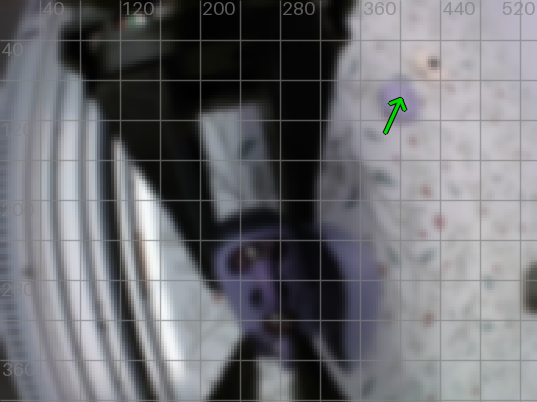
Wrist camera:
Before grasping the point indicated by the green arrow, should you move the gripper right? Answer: yes
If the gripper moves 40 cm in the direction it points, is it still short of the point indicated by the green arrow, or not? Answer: no
